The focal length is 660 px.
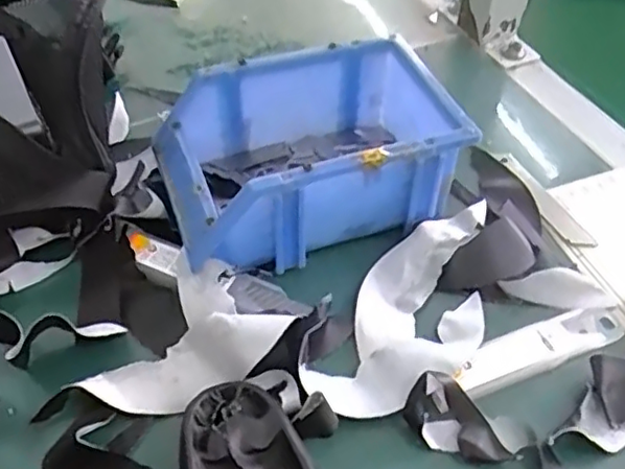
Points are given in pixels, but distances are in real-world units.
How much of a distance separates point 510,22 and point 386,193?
27.4 centimetres

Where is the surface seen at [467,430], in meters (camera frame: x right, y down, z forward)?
(0.079, 0.100, 0.335)

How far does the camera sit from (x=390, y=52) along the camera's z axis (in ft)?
1.526

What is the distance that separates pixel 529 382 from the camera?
0.360 m

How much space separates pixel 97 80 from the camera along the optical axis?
1.370ft

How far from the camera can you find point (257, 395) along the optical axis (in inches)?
12.61

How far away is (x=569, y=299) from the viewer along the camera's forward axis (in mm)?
395

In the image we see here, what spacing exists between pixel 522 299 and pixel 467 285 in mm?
33

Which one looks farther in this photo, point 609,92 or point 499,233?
point 609,92

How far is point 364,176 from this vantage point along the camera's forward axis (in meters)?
0.382

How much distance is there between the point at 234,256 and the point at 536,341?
0.178 metres

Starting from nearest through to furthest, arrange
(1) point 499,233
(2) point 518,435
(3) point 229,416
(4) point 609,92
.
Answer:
(3) point 229,416 → (2) point 518,435 → (1) point 499,233 → (4) point 609,92

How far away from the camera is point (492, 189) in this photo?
466 millimetres

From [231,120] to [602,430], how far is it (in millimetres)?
297

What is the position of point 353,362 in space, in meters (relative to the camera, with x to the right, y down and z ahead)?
(0.023, 0.072, 0.371)

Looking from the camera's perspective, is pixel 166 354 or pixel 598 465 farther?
pixel 166 354

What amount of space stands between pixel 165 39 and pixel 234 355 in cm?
36.2

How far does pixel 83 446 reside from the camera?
0.315 m

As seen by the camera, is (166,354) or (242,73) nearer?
(166,354)

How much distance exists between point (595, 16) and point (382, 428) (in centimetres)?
69.2

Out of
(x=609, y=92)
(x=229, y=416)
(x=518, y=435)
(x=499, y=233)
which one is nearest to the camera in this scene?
(x=229, y=416)

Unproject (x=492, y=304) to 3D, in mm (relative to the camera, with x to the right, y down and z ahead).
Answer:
(108, 42, 397)

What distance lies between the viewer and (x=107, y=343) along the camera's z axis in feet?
1.213
